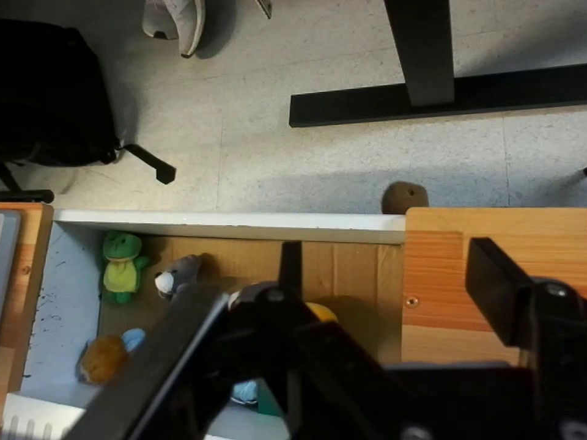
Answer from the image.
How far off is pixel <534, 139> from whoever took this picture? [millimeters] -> 822
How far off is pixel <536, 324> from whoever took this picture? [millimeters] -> 97
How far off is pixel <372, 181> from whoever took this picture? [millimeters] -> 908
